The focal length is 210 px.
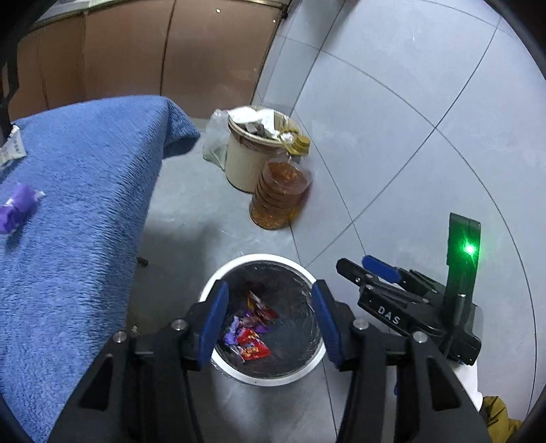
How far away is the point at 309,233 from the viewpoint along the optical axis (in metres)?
0.68

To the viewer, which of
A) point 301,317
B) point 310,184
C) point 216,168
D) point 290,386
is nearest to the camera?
point 301,317

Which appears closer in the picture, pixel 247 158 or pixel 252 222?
pixel 247 158

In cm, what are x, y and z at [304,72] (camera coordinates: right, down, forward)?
(13.3, -61.2, 64.0)

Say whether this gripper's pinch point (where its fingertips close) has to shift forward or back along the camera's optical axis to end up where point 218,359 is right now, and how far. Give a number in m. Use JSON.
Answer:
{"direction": "forward", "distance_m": 0.143}

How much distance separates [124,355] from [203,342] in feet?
0.11

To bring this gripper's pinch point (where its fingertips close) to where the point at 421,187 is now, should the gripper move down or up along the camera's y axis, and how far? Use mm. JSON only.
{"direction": "up", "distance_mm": 109}

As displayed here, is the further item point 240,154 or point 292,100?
point 292,100

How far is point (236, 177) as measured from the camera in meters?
0.79

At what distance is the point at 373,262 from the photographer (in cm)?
23.6

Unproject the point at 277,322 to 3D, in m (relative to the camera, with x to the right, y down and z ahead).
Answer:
(0.018, 0.232, 0.486)

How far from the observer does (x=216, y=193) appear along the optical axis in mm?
797

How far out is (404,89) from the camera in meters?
0.29

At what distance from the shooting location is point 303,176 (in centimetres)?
66.6

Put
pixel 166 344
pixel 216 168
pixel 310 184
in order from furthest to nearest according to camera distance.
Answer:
pixel 216 168
pixel 310 184
pixel 166 344

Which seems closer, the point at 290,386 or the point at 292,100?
the point at 290,386

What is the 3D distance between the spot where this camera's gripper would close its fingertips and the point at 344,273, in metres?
0.12

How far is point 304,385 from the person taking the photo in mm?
495

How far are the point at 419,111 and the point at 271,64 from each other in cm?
64.6

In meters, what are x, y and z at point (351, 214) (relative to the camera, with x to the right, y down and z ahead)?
(0.200, -0.036, 0.485)

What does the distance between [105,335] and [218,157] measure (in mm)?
847

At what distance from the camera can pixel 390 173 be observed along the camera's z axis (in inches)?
14.37

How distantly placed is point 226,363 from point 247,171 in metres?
0.63

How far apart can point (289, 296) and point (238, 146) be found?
0.51 m

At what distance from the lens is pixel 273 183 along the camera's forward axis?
2.012ft

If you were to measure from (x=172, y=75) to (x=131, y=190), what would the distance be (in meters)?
0.86

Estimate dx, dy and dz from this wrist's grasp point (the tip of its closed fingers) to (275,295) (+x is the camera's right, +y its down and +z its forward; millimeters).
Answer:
(12, 123, 349)
